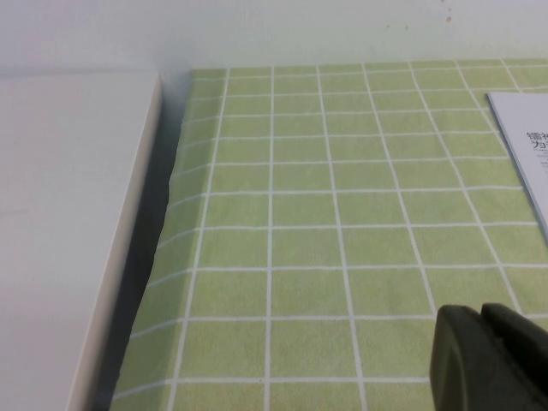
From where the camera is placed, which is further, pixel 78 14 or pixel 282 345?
pixel 78 14

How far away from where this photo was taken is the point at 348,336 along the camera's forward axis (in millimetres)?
304

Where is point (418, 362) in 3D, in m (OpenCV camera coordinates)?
(0.082, 0.084, 0.290)

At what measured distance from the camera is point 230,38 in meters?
0.58

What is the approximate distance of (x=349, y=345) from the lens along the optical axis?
0.983 feet

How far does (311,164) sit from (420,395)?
22.3cm

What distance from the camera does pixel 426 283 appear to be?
0.34 metres

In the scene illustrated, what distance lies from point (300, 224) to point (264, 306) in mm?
82

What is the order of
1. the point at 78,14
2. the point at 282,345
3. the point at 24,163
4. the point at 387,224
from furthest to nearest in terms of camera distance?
the point at 78,14, the point at 24,163, the point at 387,224, the point at 282,345

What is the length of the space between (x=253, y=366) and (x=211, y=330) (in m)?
0.04

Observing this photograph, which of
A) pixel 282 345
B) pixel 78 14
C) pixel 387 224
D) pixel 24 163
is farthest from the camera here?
pixel 78 14

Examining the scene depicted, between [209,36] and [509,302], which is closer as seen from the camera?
[509,302]

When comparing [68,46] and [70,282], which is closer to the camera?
[70,282]

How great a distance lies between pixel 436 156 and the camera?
1.474 ft

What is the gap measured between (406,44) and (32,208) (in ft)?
1.40

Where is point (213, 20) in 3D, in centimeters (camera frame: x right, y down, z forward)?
(-6.3, -21.0, 57.1)

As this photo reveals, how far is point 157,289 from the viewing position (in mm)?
347

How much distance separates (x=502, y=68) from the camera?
57.9 cm

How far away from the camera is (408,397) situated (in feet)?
0.90

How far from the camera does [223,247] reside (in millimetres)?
366

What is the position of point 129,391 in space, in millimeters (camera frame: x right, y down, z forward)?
(-79, 100, 290)

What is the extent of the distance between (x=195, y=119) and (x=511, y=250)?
312 millimetres

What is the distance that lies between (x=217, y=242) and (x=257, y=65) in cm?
30.4
